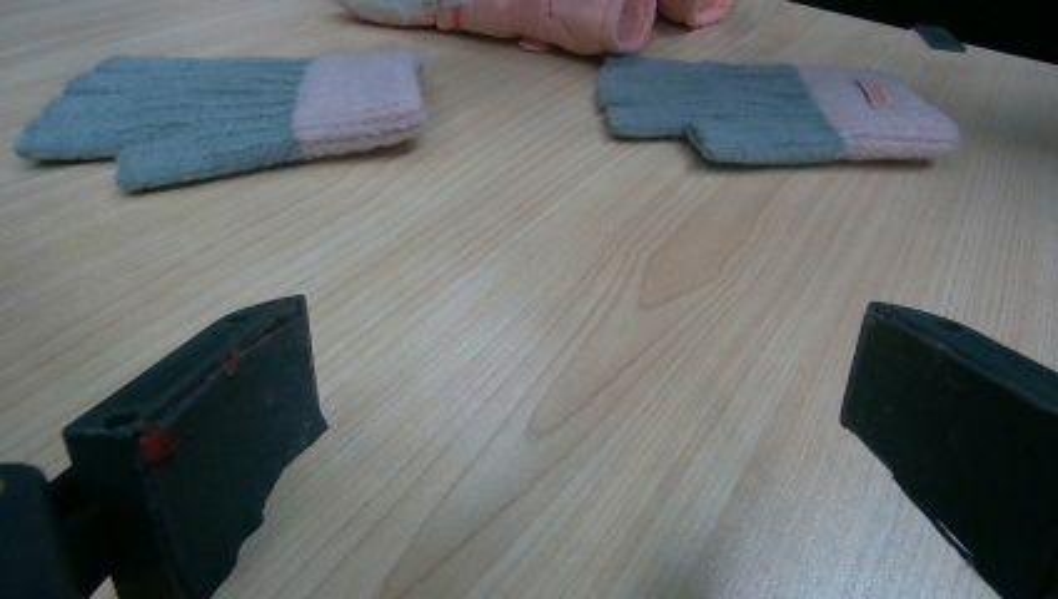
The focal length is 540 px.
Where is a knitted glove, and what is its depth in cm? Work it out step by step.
Pixel: (764, 113)
Edge pixels: (603, 106), (952, 124)
Size in pixels = sqrt((952 - 603)**2 + (124 - 106)**2) = 349 px
True size ~ 15.4 cm
Depth = focal length * true size / size in pixels = 540 * 15.4 / 349 = 23.8 cm
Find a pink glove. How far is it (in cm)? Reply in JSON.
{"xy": [590, 26], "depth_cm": 28.6}
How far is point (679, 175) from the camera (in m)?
0.230
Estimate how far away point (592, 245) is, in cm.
19.4
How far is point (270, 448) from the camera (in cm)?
7.7
